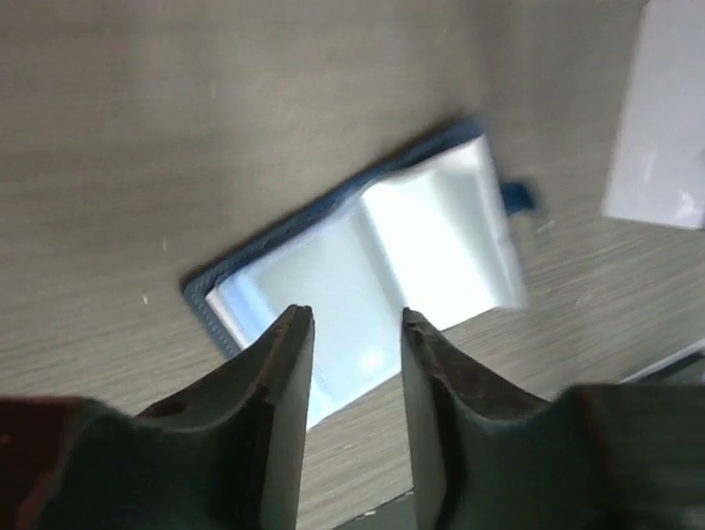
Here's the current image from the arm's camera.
Q: Compare the depth of the surface at (440,447) and the surface at (186,360). Which is farther?
A: surface at (186,360)
Q: Would you say the surface at (233,125) lies more than 100 millimeters from where the camera is?
A: yes
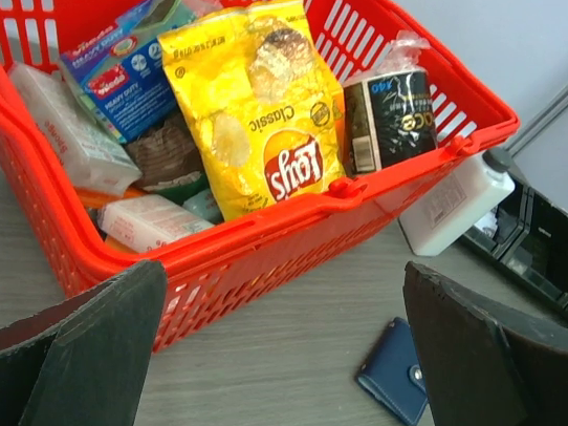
Q: Compare the depth of the surface at (146,417) and the surface at (486,402). Which is farther?
A: surface at (146,417)
Q: Would you say the surface at (290,169) lies more than 570 millimeters from where the camera is?
A: no
